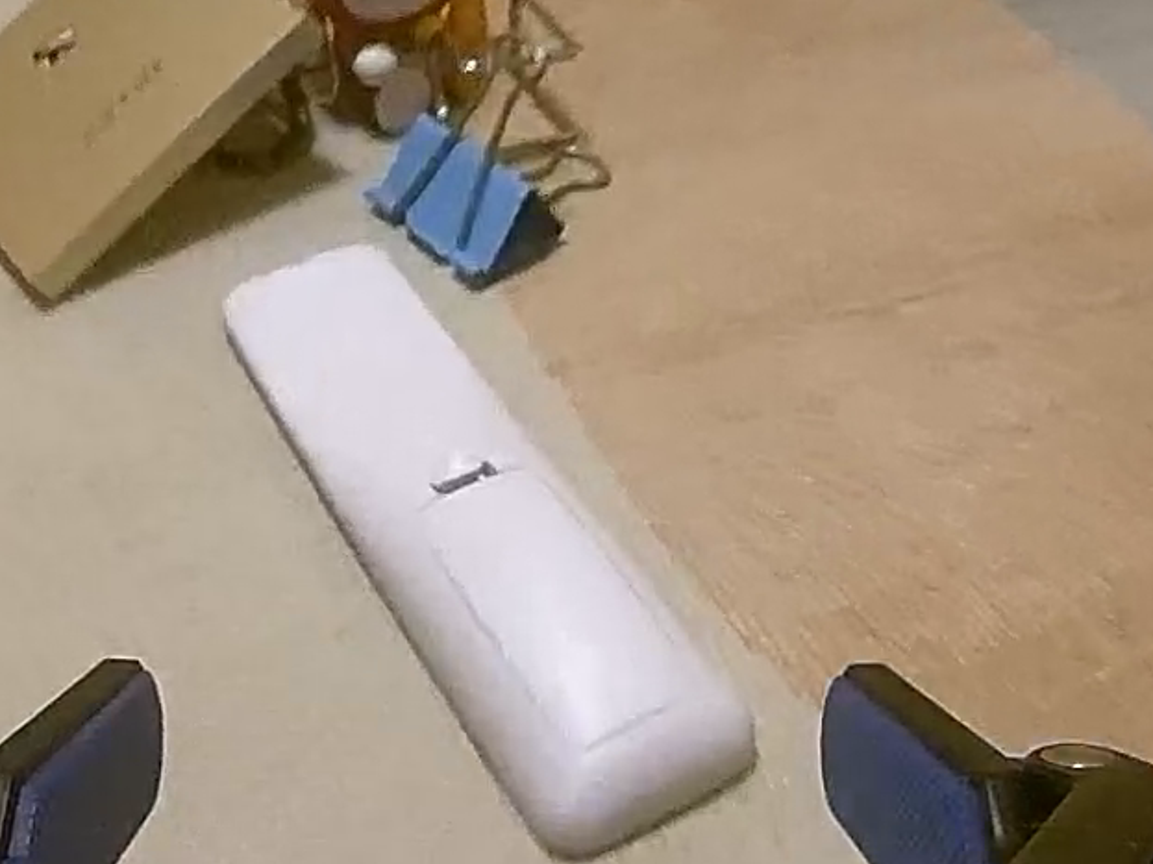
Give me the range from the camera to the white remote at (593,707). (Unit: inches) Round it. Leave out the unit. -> 8
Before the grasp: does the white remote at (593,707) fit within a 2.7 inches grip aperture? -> yep
